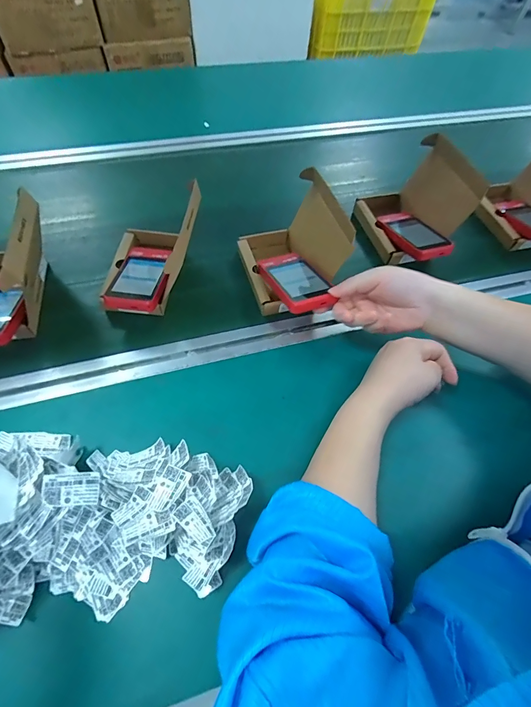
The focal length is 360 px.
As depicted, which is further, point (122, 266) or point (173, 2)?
point (173, 2)

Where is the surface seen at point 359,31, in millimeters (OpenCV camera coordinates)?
(370, -1269, 1425)

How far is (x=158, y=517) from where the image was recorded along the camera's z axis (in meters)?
0.312

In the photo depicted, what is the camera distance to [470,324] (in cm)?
38.9

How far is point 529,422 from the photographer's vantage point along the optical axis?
1.406 feet

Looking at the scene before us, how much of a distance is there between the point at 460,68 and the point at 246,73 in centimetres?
61.9

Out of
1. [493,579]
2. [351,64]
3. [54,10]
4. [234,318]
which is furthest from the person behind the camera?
[54,10]

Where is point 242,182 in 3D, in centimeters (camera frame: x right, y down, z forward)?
(-4.2, -31.5, 66.5)

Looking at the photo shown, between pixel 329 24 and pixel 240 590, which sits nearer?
pixel 240 590

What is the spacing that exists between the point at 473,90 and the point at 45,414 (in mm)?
1489

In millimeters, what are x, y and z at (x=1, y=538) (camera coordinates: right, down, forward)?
(-208, 146, 285)

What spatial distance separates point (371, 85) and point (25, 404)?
1281mm

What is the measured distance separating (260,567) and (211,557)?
0.063 metres

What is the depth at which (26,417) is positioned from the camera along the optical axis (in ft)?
1.348

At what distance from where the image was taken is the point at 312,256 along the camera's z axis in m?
0.496

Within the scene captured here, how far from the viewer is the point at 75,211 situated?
0.611m

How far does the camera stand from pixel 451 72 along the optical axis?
1064 millimetres

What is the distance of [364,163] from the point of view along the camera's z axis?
688 mm

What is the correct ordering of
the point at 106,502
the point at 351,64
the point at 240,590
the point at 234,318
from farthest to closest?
1. the point at 351,64
2. the point at 234,318
3. the point at 106,502
4. the point at 240,590

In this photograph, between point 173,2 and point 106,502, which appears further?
point 173,2

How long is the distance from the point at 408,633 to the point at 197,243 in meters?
0.538

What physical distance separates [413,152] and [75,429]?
723 mm

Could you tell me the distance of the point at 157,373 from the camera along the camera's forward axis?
442mm
